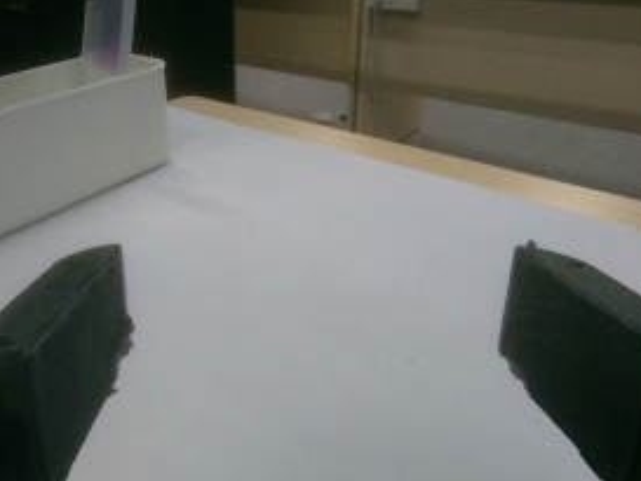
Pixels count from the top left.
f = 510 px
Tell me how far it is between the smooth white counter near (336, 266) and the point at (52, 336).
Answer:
29.6 cm
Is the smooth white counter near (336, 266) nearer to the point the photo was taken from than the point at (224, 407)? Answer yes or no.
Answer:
no
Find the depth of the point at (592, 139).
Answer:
221.2 cm
